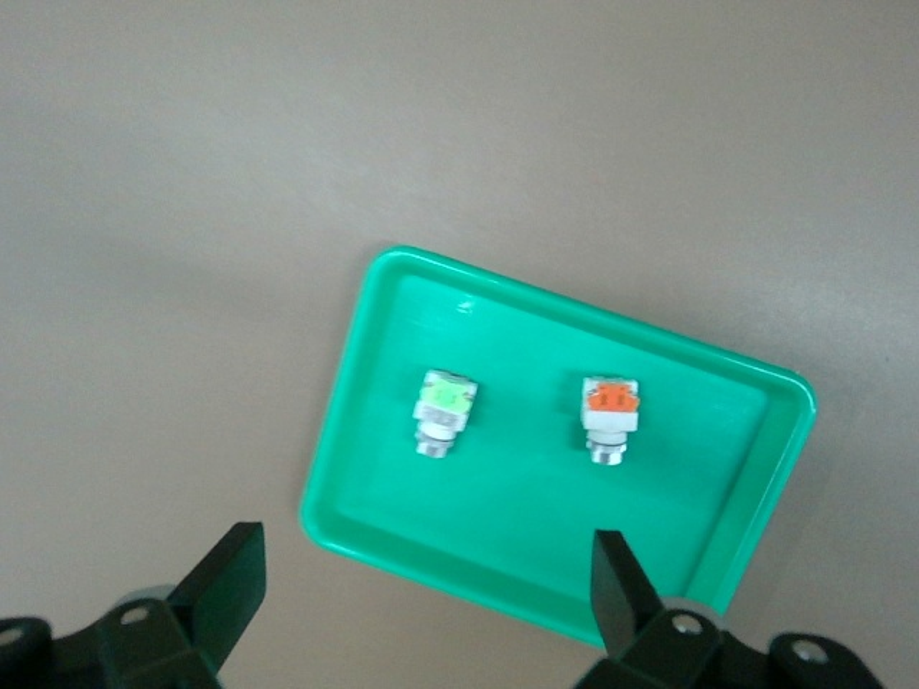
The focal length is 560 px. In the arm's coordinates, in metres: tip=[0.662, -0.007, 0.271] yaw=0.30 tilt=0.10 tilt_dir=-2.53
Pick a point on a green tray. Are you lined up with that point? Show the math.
Green tray: at (490, 524)
Spot straight below the gripper: (485, 388)
Offset right in the picture ≈ 0.002 m
Offset up in the picture ≈ -0.115 m
Picture right, in the arm's axes = (cos(yaw), sin(yaw)) = (cos(0.30), sin(0.30)) = (0.955, 0.296)
Picture up, in the arm's axes = (-sin(yaw), cos(yaw)) = (-0.296, 0.955)
Move = offset right * picture right + offset up * picture up = 0.002 * (0.955, 0.296) + (-0.115) * (-0.296, 0.955) = (0.036, -0.109) m
New position = tip + move = (0.662, -0.007) + (0.036, -0.109) = (0.698, -0.116) m
Length of the move = sqrt(0.036^2 + (-0.109)^2) = 0.115 m
Lined up (within 0.02 m)? 0.115 >= 0.02, so no
